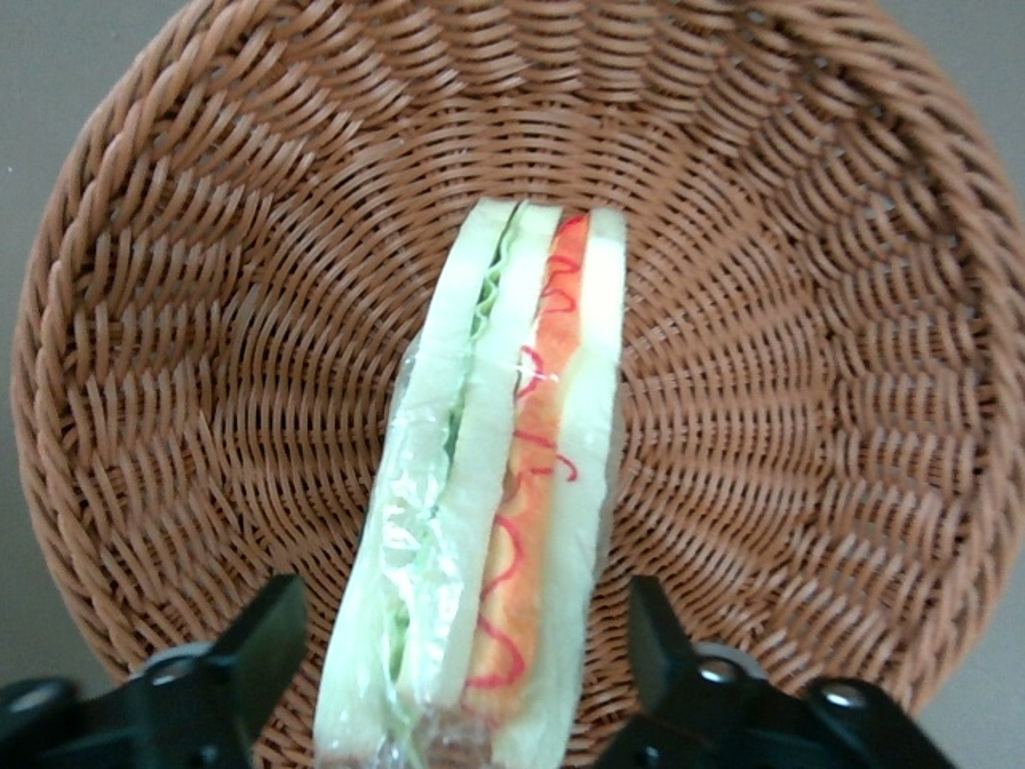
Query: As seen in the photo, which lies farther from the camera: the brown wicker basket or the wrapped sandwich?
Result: the brown wicker basket
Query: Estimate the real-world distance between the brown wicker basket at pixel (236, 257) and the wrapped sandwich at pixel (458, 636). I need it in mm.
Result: 150 millimeters
